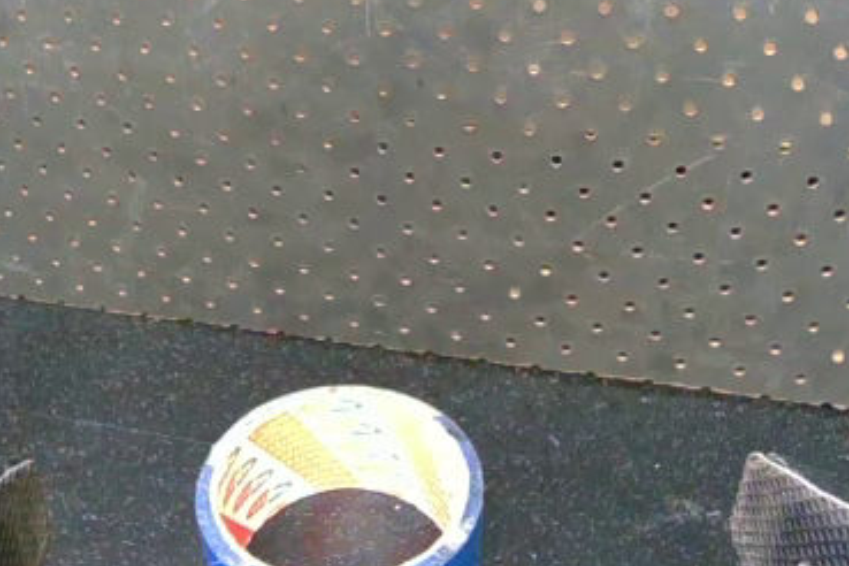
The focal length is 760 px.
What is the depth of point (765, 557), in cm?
9.2
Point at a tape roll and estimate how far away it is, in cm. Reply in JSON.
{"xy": [341, 472], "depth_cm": 29.1}
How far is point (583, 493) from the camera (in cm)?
29.9
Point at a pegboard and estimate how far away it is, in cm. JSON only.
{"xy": [668, 123], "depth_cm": 31.2}
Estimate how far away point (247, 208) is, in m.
0.372
